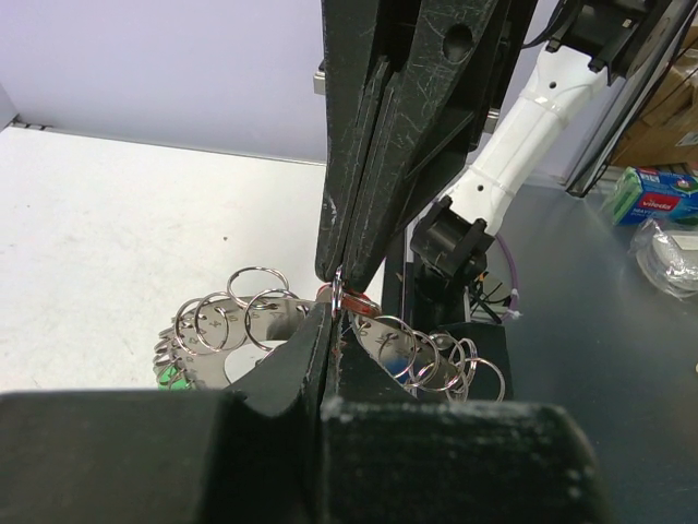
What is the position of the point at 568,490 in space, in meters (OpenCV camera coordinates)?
(0.015, 0.015, 0.029)

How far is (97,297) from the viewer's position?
1.794 feet

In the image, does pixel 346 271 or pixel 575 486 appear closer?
pixel 575 486

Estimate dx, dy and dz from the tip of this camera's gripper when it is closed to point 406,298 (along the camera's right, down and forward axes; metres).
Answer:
(0.085, 0.026, 0.431)

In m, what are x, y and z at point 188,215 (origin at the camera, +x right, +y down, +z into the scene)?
(-0.240, -0.078, 0.648)

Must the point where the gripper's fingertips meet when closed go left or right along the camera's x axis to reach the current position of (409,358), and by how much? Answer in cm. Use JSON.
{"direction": "right", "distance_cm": 2.7}

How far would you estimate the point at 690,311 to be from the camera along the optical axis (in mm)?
598

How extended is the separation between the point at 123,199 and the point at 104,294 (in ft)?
0.593

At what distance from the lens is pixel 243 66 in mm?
682

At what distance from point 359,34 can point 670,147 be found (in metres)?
0.940

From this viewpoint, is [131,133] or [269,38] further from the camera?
[131,133]

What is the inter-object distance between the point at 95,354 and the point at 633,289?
28.49 inches

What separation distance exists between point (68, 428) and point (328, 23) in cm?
12.2

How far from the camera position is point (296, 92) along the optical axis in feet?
2.328

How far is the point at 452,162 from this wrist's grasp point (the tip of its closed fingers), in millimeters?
72

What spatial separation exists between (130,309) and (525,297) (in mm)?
525

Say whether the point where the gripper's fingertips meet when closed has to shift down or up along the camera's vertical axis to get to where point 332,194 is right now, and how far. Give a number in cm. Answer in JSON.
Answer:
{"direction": "up", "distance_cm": 4.0}

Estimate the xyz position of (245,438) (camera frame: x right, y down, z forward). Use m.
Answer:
(-0.010, 0.017, 0.042)

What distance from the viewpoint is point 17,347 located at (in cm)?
49.7

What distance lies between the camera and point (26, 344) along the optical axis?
500 mm

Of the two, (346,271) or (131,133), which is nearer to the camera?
(346,271)

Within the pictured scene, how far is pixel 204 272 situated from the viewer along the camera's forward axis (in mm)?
583

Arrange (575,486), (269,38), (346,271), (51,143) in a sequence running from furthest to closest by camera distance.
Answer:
(51,143), (269,38), (346,271), (575,486)

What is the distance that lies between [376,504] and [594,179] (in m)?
0.824

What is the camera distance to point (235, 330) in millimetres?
163

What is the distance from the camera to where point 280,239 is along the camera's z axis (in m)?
0.631

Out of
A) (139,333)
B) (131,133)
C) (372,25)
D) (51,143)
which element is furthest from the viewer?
(131,133)
